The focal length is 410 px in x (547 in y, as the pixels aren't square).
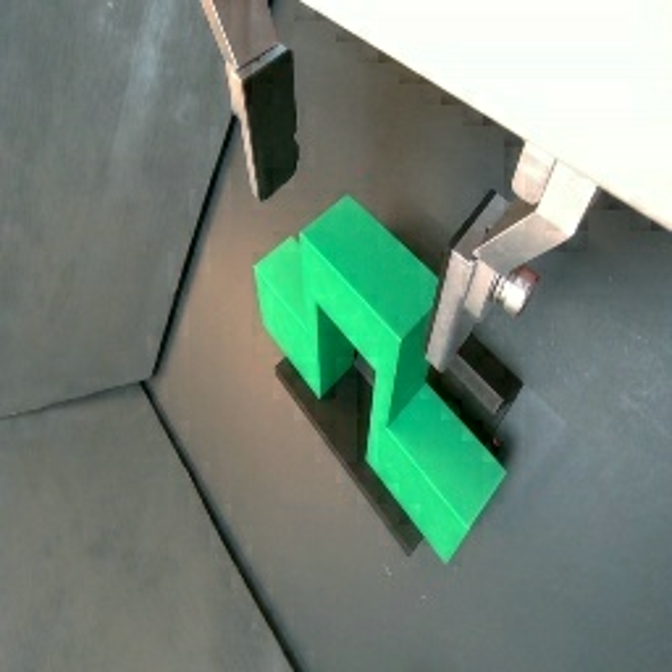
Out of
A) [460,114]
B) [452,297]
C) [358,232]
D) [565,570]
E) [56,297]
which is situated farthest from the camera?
[56,297]

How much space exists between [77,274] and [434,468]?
0.342 metres

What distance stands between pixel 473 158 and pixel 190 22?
22.8 centimetres

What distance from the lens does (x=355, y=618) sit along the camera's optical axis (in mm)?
283

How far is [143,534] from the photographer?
1.176 feet

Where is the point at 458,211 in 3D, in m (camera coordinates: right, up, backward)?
(0.075, 0.054, -0.236)

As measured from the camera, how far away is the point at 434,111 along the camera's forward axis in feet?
0.795

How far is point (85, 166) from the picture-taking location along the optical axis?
34.0cm

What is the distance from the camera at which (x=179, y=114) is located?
12.97 inches

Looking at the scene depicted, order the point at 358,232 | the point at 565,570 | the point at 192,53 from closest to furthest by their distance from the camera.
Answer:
the point at 358,232 → the point at 565,570 → the point at 192,53

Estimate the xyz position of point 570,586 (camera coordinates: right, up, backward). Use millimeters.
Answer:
(124, -96, -207)

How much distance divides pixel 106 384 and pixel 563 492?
1.304 ft

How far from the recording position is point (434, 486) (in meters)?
0.187

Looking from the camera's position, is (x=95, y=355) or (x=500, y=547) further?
(x=95, y=355)

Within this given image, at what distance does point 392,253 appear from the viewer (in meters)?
0.177

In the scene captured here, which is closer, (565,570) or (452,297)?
(452,297)

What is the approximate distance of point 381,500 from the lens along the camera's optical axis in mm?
229

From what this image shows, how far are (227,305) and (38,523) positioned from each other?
0.756ft

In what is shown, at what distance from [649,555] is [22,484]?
482 mm

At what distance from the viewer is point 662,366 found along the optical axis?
0.604 ft

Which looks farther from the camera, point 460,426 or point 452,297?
point 460,426

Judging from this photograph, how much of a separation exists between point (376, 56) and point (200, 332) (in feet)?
0.744

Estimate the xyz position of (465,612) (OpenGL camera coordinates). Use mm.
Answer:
(81, -122, -239)
